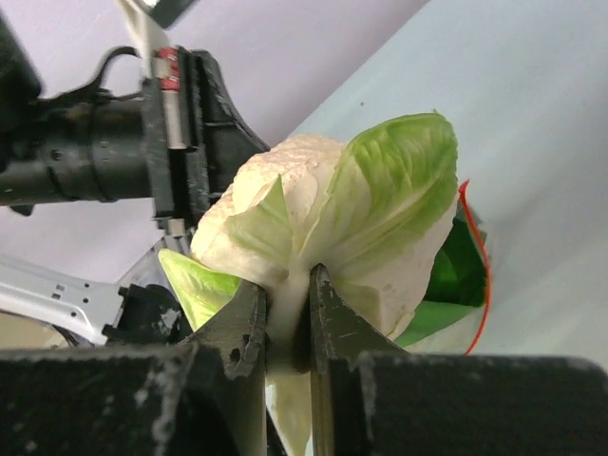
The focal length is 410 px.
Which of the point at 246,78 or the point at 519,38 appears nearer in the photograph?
the point at 519,38

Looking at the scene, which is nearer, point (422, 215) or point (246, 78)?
point (422, 215)

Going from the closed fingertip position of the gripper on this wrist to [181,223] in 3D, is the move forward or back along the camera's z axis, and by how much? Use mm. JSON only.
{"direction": "forward", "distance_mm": 67}

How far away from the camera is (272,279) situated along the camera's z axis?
0.12m

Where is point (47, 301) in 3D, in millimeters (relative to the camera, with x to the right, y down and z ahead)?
(-276, 79, 427)

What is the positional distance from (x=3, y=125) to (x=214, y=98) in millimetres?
105

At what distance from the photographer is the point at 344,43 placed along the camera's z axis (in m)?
0.76

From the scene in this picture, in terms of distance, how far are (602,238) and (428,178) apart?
0.32 m

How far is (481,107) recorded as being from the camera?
21.18 inches

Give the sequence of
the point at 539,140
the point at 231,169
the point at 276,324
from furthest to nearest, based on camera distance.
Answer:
the point at 539,140 > the point at 231,169 > the point at 276,324

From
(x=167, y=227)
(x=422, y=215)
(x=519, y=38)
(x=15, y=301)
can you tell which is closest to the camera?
(x=422, y=215)

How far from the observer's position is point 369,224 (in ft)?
0.44

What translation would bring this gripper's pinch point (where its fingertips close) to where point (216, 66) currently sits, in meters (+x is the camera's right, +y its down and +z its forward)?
(-0.045, -0.109, 0.080)

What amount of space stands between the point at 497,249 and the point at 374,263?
0.34 m

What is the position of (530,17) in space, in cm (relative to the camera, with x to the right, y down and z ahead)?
(31.9, -29.6, 58.0)

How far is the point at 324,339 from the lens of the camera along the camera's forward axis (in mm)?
83

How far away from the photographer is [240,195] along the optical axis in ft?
0.46

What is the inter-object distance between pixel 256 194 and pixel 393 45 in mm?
694

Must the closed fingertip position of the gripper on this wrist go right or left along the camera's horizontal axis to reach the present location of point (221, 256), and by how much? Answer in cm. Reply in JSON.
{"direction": "left", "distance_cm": 2.1}

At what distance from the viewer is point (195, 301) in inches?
5.68

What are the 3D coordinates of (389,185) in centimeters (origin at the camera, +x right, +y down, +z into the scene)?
(2.8, -1.4, 13.6)

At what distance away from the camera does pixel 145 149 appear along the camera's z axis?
0.714 ft

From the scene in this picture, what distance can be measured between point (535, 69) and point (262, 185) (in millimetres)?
529

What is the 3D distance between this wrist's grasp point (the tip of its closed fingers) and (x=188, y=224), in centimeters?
9.8

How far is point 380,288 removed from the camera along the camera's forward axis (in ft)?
0.45

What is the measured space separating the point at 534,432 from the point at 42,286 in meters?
0.50

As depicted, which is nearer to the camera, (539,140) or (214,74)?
(214,74)
